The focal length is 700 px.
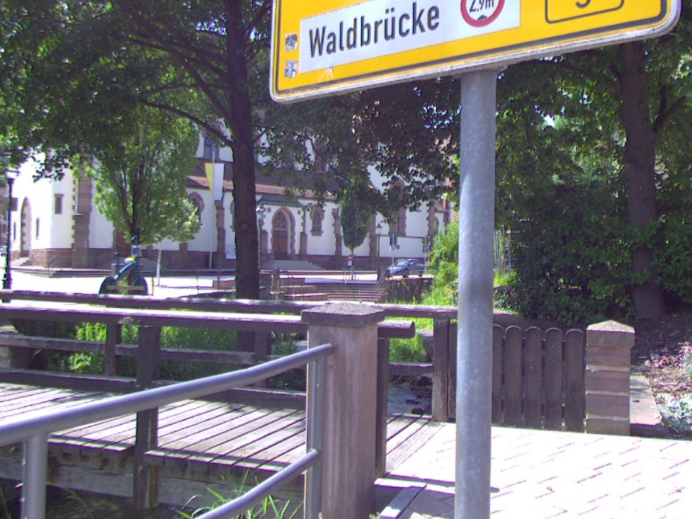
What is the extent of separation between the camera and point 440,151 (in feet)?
53.0

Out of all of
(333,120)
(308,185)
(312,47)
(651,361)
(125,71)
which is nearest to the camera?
(312,47)

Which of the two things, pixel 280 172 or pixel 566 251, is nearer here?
pixel 566 251

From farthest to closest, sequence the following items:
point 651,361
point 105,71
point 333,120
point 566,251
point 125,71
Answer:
point 333,120, point 566,251, point 125,71, point 105,71, point 651,361

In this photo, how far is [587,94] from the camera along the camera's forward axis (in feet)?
54.2

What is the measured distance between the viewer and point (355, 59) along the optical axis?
2.87 meters

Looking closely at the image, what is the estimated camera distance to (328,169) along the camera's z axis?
17541 millimetres

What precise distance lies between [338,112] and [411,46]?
500 inches

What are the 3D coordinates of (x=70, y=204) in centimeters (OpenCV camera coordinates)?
(-1985, -389, 5155)

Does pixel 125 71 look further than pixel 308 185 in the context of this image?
No

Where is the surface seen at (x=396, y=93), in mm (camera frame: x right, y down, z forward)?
(1015, -3164, 13751)

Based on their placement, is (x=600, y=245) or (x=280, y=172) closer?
(x=600, y=245)

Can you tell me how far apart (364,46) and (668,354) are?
6455 mm

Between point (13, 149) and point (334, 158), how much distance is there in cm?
684

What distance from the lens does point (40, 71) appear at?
9.03 m

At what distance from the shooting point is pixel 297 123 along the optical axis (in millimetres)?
11070

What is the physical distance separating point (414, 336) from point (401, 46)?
1544cm

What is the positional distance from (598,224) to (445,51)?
11.4m

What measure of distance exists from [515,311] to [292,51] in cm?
1408

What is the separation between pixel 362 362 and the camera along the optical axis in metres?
18.6

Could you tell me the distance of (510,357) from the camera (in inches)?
505

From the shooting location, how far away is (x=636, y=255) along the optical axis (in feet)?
40.3

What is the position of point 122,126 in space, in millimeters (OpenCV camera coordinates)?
(-3627, -2085, 11527)
